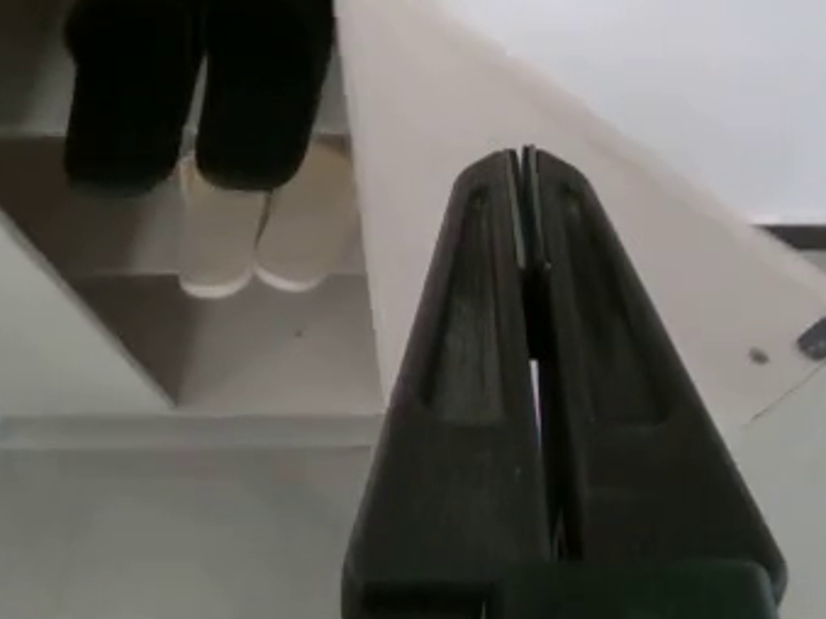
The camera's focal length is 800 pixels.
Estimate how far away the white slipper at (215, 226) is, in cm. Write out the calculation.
True span ≈ 7.5 cm
Edge pixels: (181, 226), (259, 226)
Apparent span = 259 - 181 = 78 px
Depth = focal length * true span / apparent span = 800 * 7.5 / 78 = 76.9 cm
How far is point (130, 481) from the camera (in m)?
1.06
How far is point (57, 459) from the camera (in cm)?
107.3
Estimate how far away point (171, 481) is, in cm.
106.4
